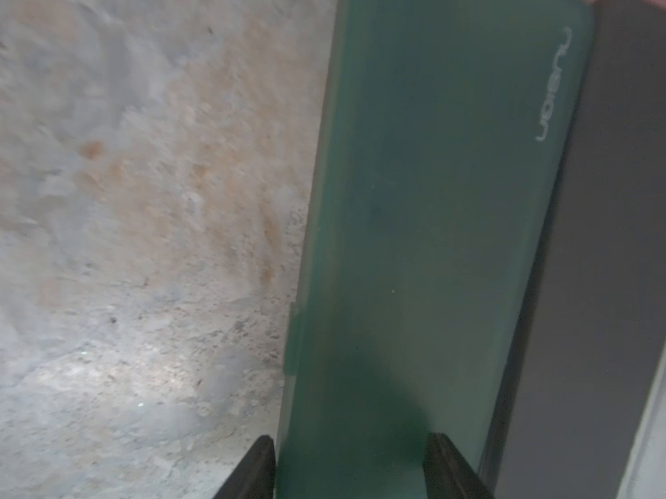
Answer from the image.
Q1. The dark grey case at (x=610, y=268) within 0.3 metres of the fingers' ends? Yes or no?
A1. yes

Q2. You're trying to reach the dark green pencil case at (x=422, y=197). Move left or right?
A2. right

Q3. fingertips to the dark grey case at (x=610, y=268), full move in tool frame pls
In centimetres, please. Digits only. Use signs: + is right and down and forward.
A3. [10.0, -3.6, 4.4]

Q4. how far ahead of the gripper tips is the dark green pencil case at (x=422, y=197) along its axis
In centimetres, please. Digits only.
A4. 3.3

